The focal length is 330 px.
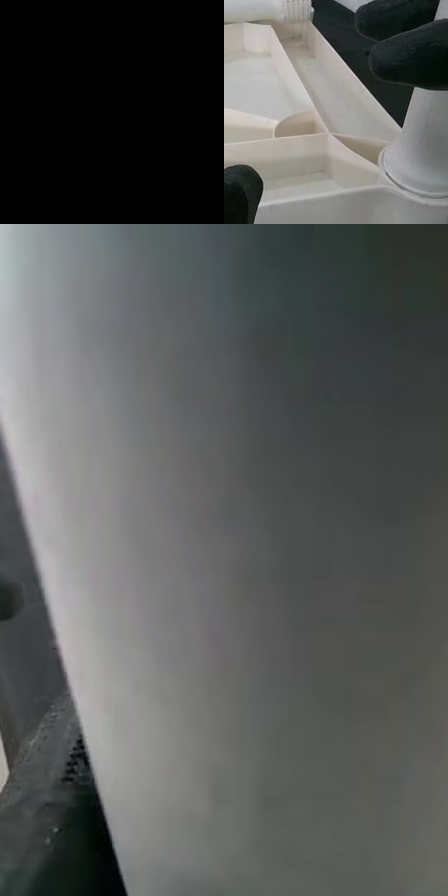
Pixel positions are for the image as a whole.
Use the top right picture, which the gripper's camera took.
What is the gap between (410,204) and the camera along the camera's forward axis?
7.82 inches

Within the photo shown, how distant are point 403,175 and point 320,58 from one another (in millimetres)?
232

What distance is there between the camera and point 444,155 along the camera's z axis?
19.0 centimetres

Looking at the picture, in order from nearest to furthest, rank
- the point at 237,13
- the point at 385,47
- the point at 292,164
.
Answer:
the point at 385,47 < the point at 292,164 < the point at 237,13

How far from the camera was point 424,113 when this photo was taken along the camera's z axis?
0.183m

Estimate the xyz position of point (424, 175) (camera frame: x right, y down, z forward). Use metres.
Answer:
(0.053, 0.038, 0.196)

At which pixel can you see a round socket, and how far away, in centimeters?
(424, 203), 19.6 centimeters

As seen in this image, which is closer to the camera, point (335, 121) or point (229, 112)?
point (229, 112)

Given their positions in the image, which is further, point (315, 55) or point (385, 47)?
point (315, 55)

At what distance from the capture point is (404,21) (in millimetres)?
184

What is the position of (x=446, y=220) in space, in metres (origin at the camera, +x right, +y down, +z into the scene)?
(0.071, 0.070, 0.208)

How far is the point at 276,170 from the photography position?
0.235 m

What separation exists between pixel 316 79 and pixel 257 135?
14.0cm

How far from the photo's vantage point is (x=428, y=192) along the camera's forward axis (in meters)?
0.198

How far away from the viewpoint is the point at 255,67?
0.377m

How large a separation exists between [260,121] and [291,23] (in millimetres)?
216

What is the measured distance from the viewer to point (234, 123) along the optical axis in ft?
0.838

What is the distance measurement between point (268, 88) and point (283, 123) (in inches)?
4.29
